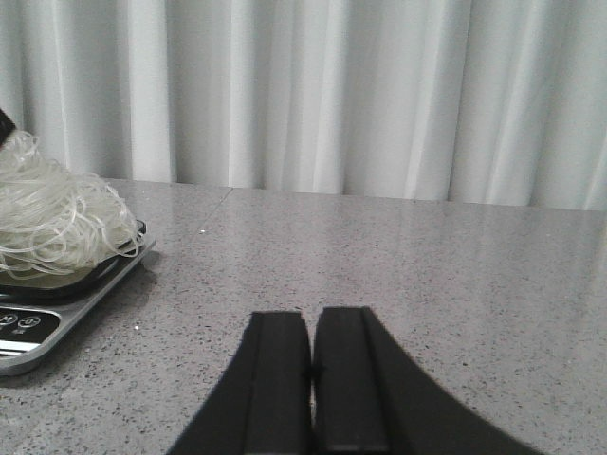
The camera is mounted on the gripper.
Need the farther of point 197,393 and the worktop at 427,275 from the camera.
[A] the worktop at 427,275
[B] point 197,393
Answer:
[A]
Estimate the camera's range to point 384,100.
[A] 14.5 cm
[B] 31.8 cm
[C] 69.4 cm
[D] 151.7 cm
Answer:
[C]
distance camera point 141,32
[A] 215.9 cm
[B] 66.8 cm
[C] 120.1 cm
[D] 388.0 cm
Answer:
[B]
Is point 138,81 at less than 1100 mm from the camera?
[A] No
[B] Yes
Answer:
[B]
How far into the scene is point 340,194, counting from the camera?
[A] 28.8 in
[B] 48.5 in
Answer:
[A]
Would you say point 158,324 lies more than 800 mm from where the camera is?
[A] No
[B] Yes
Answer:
[A]
